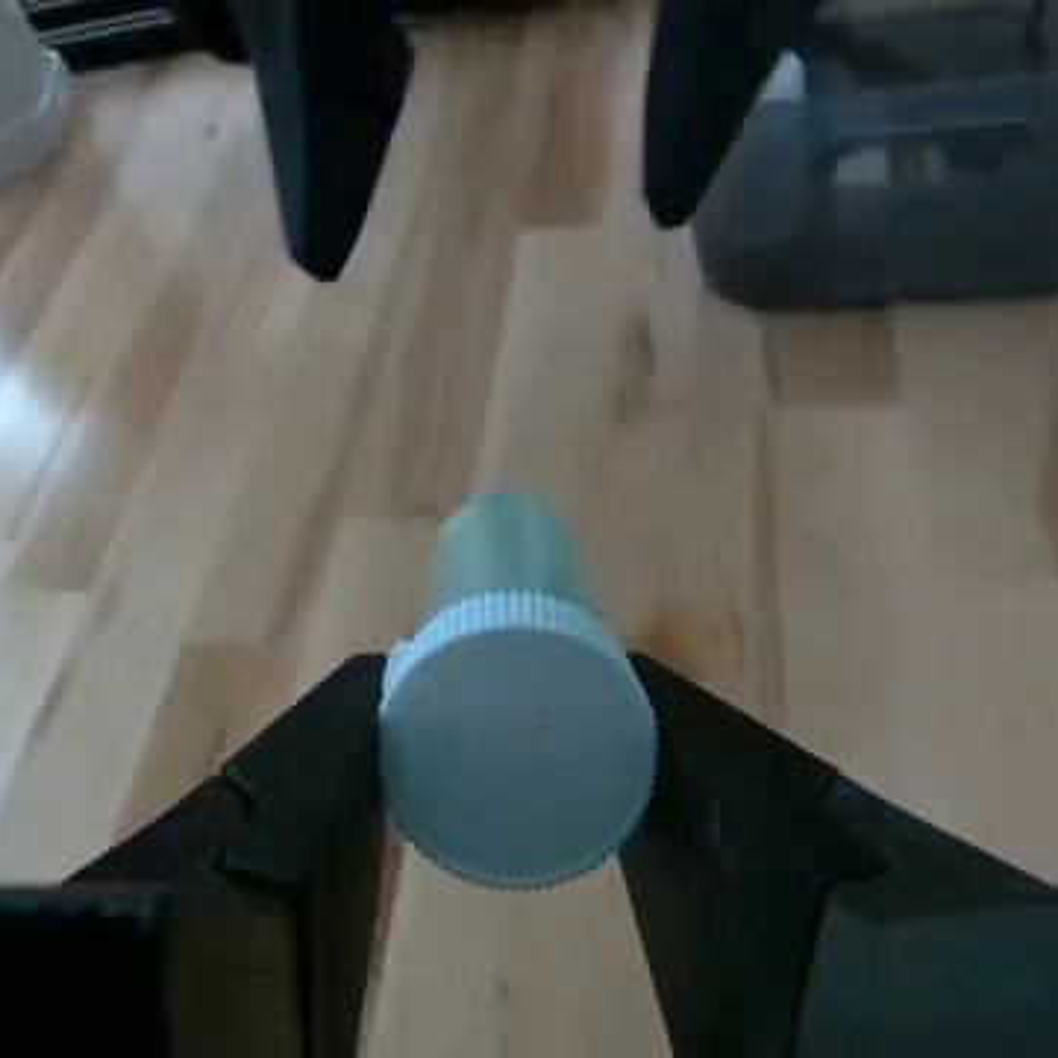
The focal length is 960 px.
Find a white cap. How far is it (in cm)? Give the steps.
Position in the image: (515, 703)
Edge pixels: (518, 592), (518, 886)
Apparent size = 886 − 592 = 294 px
True size ≈ 2.8 cm
Distance = focal length × true size / apparent size = 960 × 2.8 / 294 = 9.1 cm
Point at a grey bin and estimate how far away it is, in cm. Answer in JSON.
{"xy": [933, 171], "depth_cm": 27.2}
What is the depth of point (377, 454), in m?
0.341
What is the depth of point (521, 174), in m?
0.418
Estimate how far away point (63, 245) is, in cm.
48.4
